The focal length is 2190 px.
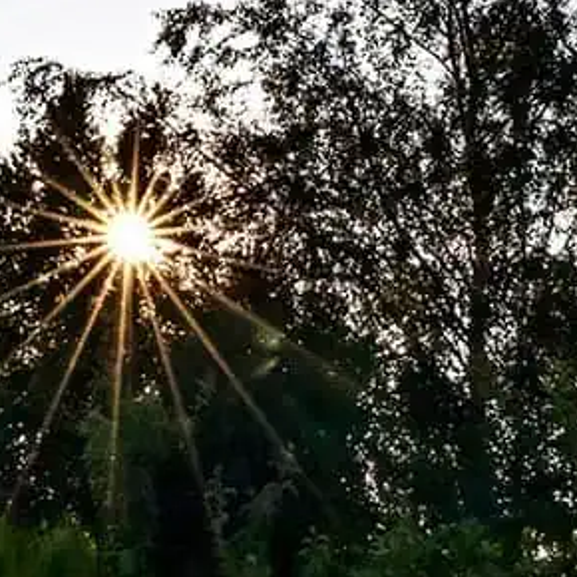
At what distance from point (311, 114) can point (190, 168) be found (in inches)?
71.7

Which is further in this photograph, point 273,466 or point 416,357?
point 416,357

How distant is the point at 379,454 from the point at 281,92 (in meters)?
15.9

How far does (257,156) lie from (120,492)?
54.9ft

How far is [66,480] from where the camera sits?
14.8 metres

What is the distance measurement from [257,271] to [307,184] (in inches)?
79.7

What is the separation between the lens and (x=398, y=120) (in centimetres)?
2755

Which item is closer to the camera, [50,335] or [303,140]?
[50,335]

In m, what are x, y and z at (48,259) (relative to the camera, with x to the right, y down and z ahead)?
(-2.50, -0.30, 22.95)

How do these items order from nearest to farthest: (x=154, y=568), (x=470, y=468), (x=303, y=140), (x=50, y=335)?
(x=154, y=568), (x=470, y=468), (x=50, y=335), (x=303, y=140)

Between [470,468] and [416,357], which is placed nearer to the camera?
[470,468]

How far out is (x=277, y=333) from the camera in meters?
11.9

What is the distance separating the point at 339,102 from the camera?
27.7 metres

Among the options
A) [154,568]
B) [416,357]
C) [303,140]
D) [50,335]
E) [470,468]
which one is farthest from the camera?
[303,140]

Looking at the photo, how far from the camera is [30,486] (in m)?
14.8

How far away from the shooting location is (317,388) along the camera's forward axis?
1174 cm

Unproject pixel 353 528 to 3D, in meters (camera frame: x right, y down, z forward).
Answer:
(0.34, 1.25, 11.57)

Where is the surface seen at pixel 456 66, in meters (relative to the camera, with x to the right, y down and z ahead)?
(2.14, -2.82, 27.85)

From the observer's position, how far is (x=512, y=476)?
1326 centimetres

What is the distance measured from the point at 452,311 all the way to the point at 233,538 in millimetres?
16008

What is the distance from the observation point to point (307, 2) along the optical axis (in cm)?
2822

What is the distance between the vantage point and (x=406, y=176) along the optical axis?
27.2 meters

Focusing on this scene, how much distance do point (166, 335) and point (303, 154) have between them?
13021 mm
